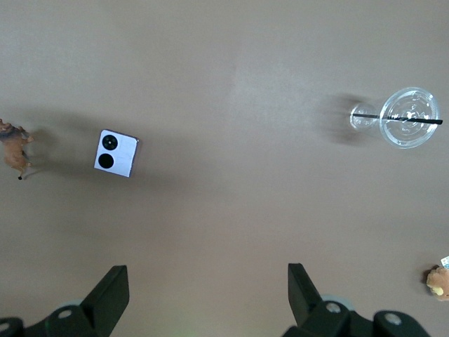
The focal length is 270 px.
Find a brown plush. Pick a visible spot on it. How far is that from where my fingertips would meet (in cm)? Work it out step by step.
Where the fingertips would meet: at (208, 268), depth ≈ 16.4 cm
Brown plush: at (437, 277), depth ≈ 63.2 cm
Ahead = object depth - fingertip depth = 63.2 - 16.4 = 46.8 cm
Right of the fingertips ≈ 50.7 cm
Down from the fingertips ≈ 19.4 cm
Straight-line distance = sqrt(ahead^2 + right^2 + down^2) = sqrt(46.8^2 + 50.7^2 + 19.4^2) = 71.7 cm
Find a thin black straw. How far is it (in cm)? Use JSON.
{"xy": [438, 122], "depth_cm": 39.3}
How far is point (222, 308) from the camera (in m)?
0.66
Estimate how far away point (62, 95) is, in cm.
55.1
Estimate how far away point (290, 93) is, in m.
0.56
